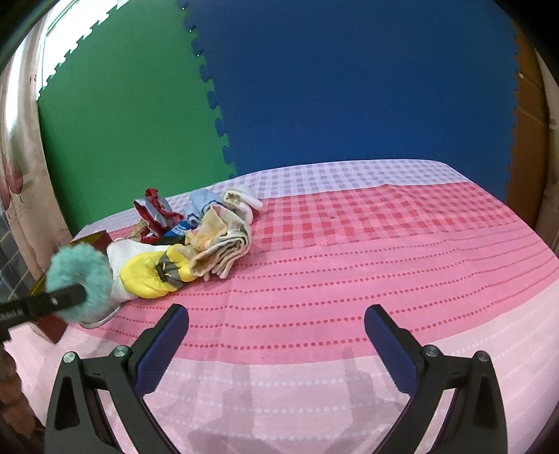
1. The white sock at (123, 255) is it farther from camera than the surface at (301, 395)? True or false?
True
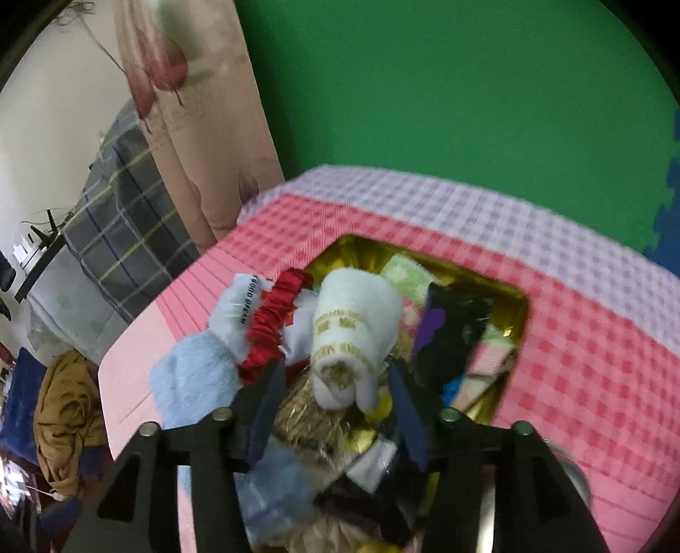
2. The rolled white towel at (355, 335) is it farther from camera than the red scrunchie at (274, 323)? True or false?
False
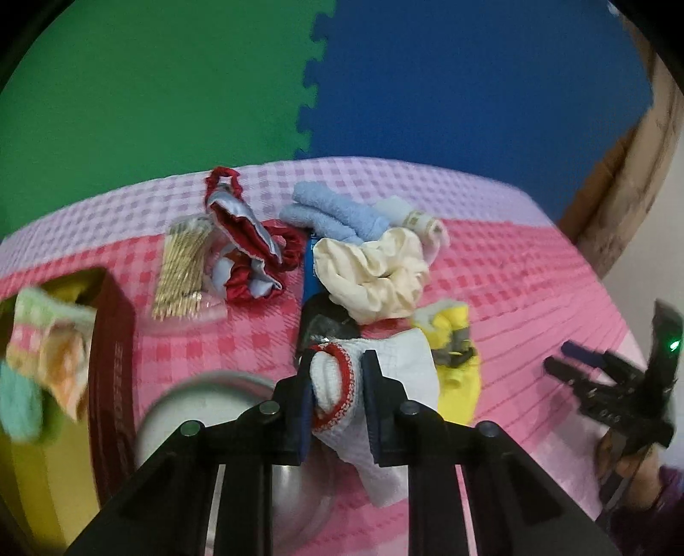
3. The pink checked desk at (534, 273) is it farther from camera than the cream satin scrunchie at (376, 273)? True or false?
True
